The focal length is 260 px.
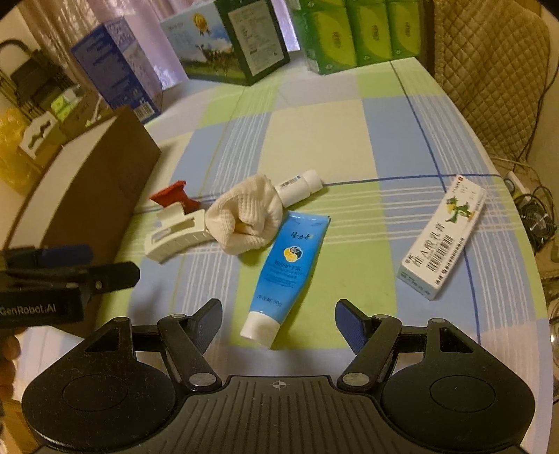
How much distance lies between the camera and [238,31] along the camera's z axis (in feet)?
1.19

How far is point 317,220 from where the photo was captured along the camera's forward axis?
10.44 inches

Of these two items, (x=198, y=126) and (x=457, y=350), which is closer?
(x=457, y=350)

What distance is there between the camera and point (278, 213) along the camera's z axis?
0.26m

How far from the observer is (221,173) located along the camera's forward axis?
0.35m

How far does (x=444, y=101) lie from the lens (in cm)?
30.9

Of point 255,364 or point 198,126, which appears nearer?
point 255,364

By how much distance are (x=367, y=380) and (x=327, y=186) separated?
252 mm

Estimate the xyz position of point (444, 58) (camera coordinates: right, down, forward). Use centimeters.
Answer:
(38.4, -42.2, 39.9)

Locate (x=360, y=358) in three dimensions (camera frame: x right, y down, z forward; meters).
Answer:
(0.023, 0.033, 0.067)

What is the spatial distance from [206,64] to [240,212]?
464 millimetres

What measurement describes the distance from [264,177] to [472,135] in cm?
29.3

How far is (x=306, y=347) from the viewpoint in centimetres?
20.7

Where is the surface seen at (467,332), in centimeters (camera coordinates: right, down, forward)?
(16.1, 7.8, 17.0)

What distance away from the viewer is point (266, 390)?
5.4 centimetres

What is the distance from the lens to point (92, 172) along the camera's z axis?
0.28 m

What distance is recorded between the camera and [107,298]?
29.5cm

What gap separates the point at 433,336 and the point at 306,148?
29.8cm

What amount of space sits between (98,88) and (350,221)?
0.58m

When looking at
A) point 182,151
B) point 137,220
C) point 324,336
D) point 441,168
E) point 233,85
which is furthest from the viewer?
point 233,85

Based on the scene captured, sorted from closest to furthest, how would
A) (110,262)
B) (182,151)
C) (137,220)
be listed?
(110,262), (137,220), (182,151)

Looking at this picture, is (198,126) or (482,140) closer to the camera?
(198,126)

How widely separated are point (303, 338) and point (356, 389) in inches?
6.49
